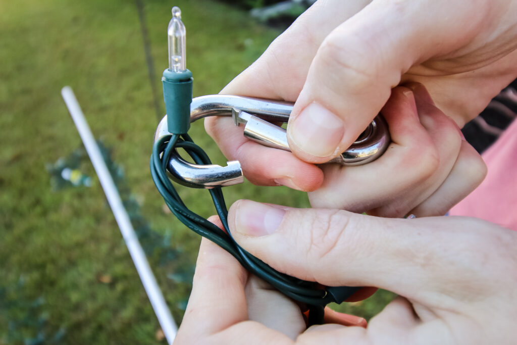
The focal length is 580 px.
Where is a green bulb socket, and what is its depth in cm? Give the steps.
Pixel: (177, 100)
Opposite edges: (176, 71), (178, 134)
Apparent size = √((178 - 176)² + (134 - 71)²) = 63 px
Real size ≈ 1.9 cm
Distance = focal length · real size / apparent size = 580 · 1.9 / 63 = 17.5 cm
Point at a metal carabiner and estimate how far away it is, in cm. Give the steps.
Pixel: (260, 134)
Opposite edges: (154, 140), (388, 134)
Apparent size = √((388 - 154)² + (140 - 134)²) = 234 px
Real size ≈ 8.0 cm
Distance = focal length · real size / apparent size = 580 · 8.0 / 234 = 19.8 cm
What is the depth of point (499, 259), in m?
0.167
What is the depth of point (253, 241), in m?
0.187
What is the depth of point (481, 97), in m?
0.254
